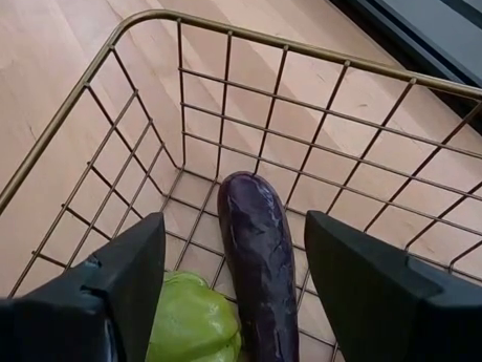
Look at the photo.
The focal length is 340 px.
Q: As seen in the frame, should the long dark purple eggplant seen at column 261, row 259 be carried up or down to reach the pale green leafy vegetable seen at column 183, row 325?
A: Down
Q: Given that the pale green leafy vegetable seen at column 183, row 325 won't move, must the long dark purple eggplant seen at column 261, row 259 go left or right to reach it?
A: Left
